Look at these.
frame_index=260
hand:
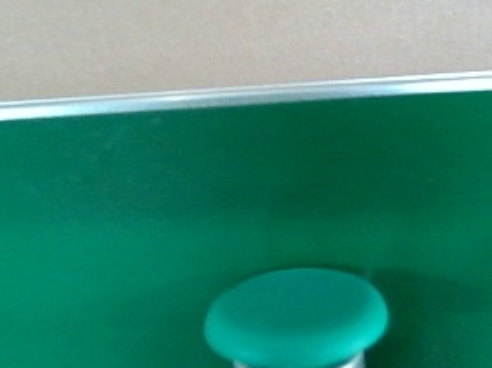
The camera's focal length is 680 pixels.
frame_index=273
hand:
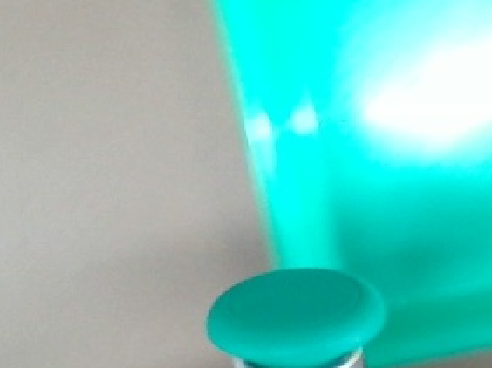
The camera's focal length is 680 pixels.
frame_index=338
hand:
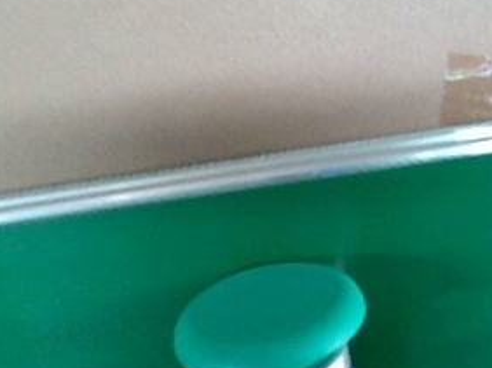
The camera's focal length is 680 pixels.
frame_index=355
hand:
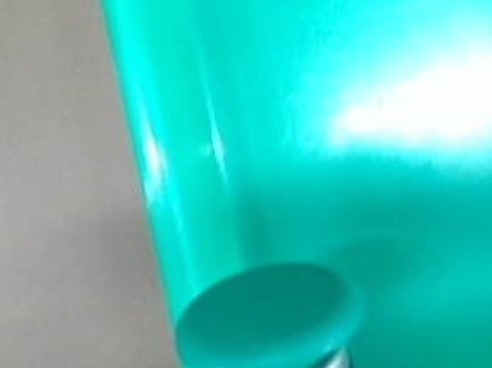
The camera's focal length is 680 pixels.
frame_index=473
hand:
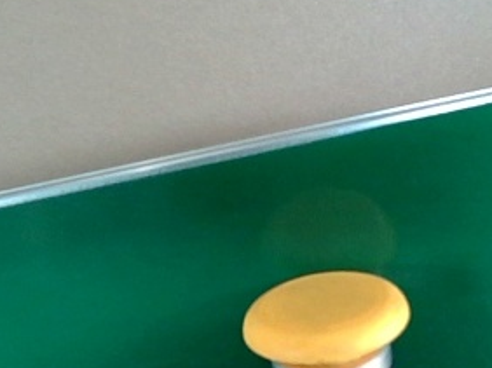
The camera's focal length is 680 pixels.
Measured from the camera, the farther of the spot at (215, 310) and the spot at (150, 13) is the spot at (150, 13).
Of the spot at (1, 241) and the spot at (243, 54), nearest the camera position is the spot at (1, 241).
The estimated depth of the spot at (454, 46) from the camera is 22.1 cm.
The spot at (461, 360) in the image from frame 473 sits 17.0 cm from the camera.
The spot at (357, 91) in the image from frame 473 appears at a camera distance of 23.0 cm.
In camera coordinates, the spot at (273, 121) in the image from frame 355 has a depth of 23.7 cm.
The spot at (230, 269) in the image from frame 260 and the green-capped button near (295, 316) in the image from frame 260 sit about 2.5 cm from each other.
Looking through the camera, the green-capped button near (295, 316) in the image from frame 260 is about 14.2 cm away.
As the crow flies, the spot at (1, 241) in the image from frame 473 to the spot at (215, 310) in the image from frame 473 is 5.8 cm.
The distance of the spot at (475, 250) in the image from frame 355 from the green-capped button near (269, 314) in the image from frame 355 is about 10.8 cm.
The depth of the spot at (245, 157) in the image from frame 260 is 15.4 cm.
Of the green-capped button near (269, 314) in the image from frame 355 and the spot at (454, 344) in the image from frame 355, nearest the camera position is the green-capped button near (269, 314) in the image from frame 355.
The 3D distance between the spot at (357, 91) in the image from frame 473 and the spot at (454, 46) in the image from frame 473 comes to 3.6 cm.
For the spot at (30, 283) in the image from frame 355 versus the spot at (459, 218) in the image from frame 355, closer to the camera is the spot at (459, 218) in the image from frame 355.
